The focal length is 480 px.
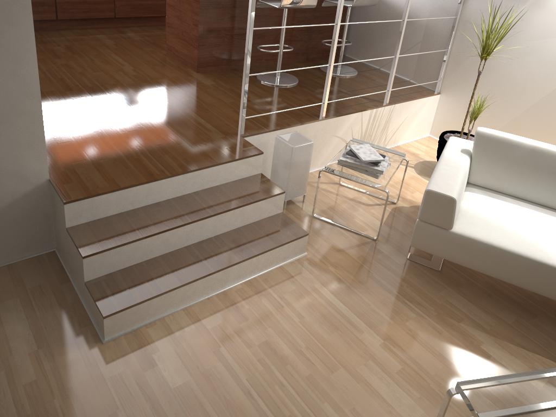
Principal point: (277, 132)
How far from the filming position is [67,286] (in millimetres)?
2407

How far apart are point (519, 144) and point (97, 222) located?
2481 millimetres

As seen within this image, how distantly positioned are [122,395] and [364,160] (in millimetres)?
1792

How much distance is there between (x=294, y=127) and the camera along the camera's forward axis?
11.4 ft

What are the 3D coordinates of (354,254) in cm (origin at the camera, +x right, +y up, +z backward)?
(47, -75, -290)

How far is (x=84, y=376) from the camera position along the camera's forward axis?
1976 millimetres

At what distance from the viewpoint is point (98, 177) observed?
2528 millimetres

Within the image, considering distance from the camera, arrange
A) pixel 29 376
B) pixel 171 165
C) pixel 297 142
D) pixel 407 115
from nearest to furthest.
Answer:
pixel 29 376 < pixel 171 165 < pixel 297 142 < pixel 407 115

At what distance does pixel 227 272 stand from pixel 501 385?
1.32 meters

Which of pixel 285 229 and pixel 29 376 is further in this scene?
pixel 285 229

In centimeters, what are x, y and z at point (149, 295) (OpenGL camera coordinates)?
(-60, -76, -222)

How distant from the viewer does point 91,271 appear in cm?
225

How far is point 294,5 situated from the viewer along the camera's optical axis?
392cm

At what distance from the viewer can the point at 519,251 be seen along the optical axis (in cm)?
247

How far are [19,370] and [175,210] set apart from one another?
98 cm

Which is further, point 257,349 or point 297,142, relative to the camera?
point 297,142

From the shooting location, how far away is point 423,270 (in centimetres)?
284

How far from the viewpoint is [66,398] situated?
74.0 inches

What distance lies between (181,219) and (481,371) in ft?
5.36

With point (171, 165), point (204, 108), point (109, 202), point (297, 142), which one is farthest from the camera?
point (204, 108)

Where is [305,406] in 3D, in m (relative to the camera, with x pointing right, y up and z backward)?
(0.11, -1.13, -1.96)

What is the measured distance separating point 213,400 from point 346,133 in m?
2.37

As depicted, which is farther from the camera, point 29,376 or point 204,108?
point 204,108
